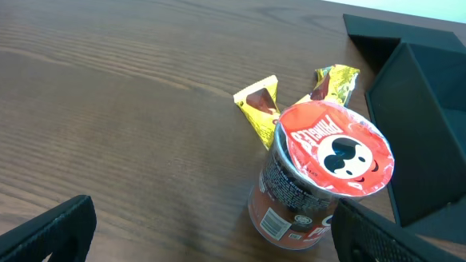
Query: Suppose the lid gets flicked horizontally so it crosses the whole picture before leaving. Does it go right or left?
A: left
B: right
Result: A
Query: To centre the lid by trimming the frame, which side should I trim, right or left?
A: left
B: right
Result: A
